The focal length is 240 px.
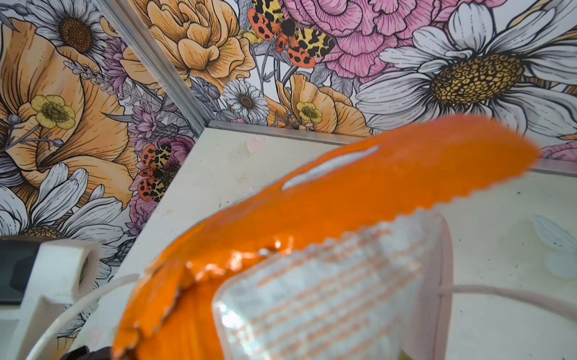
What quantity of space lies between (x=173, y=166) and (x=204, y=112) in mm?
174

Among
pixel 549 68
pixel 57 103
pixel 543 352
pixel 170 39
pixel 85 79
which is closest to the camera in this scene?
pixel 543 352

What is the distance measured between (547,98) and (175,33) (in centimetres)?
64.6

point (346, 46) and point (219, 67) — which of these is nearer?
point (346, 46)

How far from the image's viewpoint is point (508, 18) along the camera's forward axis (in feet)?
0.955

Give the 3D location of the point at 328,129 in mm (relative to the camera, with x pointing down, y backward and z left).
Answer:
(-109, -568, -92)

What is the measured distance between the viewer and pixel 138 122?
1.892 feet

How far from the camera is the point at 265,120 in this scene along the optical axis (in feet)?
2.092

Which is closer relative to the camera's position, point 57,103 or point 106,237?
point 57,103

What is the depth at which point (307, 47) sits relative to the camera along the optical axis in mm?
419

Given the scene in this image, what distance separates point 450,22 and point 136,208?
28.01 inches

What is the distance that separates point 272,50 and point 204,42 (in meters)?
0.157

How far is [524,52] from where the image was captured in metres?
0.310

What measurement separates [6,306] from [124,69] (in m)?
0.557

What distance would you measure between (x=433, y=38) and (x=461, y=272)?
0.312 meters

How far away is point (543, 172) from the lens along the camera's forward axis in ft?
1.302

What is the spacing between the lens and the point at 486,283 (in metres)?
0.336

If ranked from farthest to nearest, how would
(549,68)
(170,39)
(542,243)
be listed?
(170,39) > (542,243) > (549,68)

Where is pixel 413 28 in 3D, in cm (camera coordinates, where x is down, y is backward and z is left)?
(-19.1, -33.5, -16.9)

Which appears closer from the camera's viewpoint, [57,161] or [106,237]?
[57,161]

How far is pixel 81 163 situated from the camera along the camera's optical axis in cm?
48.5

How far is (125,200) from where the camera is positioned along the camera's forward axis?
1.888ft

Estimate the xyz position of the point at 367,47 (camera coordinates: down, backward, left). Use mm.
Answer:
(-190, -379, -121)
